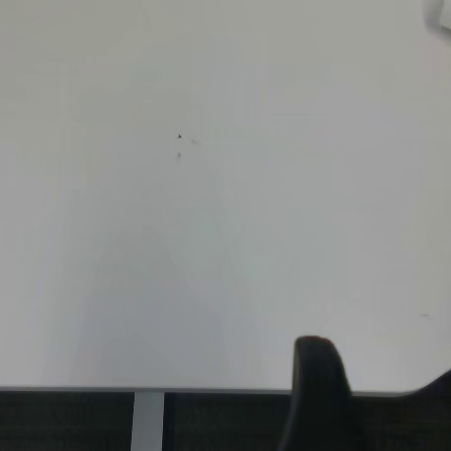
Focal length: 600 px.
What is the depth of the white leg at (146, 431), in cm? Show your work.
True span ~ 6.1 cm
Edge pixels: (132, 431), (162, 432)
Apparent span = sqrt((162 - 132)**2 + (432 - 431)**2) = 30 px
Distance from the camera = focal length * true span / apparent span = 600 * 6.1 / 30 = 122.0 cm
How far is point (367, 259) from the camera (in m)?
0.508
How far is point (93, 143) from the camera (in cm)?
55.6
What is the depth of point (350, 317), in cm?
48.7
